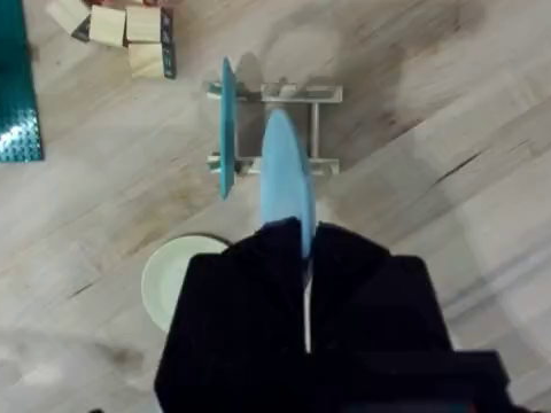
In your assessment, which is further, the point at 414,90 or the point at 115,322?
the point at 115,322

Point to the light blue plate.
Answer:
(282, 172)

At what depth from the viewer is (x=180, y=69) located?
0.41 metres

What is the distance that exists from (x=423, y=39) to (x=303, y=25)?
11.3 cm

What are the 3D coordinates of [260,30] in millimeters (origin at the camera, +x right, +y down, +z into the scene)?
(-14, -166, 395)

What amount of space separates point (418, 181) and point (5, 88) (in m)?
0.41

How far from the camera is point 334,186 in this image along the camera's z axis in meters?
0.42

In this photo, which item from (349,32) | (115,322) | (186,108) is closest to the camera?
(349,32)

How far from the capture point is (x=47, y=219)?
1.465 feet

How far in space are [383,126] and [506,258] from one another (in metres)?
0.19

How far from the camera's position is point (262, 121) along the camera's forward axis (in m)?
0.41

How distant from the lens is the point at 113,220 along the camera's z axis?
1.448 ft

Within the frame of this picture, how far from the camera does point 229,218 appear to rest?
431 millimetres

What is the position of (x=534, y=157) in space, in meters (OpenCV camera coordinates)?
(0.254, -0.048, 0.395)

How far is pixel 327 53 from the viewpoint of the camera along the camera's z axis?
394 mm

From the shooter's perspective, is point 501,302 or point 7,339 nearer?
point 501,302

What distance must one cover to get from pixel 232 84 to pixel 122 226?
0.20 m

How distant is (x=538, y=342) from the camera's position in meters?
0.43
